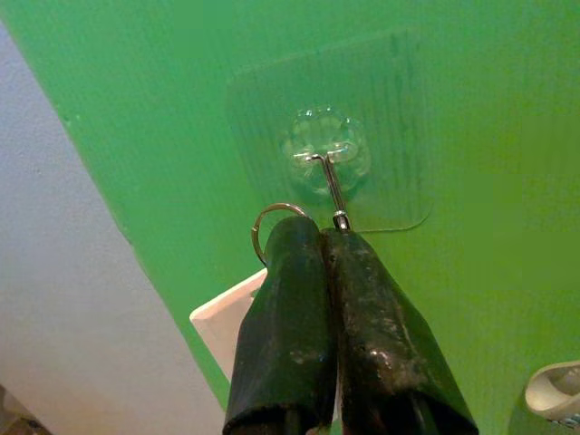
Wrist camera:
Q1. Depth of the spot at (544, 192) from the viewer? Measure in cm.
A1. 9.9 cm

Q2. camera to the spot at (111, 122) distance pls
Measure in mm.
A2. 142 mm

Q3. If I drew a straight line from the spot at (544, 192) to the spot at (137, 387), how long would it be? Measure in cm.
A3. 30.9 cm

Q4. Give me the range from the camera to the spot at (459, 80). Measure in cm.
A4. 9.3 cm

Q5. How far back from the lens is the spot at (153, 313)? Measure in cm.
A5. 22.0 cm

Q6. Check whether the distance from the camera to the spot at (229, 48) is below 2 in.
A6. nope

